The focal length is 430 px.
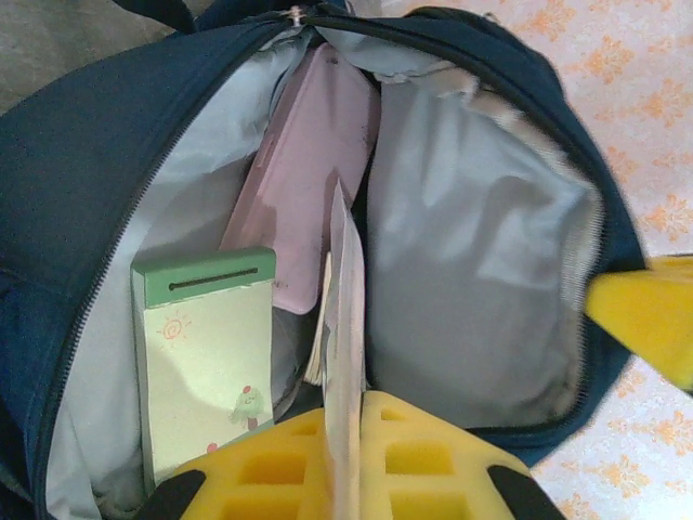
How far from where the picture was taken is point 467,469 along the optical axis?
0.062m

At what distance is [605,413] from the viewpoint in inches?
22.52

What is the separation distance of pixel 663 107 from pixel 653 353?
54.2 cm

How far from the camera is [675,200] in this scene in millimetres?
527

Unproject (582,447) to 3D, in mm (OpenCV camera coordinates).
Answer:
(339, 263, 594)

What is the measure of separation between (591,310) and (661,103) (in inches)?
20.87

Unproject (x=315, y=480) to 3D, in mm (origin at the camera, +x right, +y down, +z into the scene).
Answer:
(-4, 32, 63)

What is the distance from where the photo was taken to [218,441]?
0.904ft

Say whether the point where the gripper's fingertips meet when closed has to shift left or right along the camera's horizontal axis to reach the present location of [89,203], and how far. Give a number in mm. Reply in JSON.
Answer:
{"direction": "left", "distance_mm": 87}

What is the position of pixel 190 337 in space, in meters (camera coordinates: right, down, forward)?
(-0.088, 0.044, 0.246)

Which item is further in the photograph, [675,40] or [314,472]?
[675,40]

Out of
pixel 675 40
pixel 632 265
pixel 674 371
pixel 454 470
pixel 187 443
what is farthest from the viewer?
pixel 675 40

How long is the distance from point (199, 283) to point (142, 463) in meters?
0.115

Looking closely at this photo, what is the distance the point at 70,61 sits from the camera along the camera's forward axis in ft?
0.790

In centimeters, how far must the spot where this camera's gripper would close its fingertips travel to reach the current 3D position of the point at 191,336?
17.7

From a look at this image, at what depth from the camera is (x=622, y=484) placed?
1.865ft

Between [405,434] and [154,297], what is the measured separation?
0.185m

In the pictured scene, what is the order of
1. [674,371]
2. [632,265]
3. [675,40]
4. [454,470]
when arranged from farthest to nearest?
1. [675,40]
2. [632,265]
3. [674,371]
4. [454,470]

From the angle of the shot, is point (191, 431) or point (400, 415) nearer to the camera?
point (400, 415)

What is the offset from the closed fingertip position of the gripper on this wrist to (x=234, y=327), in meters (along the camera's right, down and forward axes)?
(-0.068, 0.007, 0.174)

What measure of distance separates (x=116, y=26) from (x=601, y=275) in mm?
302

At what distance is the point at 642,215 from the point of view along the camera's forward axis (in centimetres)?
54.6

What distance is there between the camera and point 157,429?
24.1 cm

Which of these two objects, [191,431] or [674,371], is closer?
[674,371]

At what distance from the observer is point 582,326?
0.169 m

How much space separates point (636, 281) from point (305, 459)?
127 mm

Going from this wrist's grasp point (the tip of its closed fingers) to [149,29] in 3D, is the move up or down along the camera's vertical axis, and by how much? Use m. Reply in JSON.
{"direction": "up", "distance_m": 0.191}
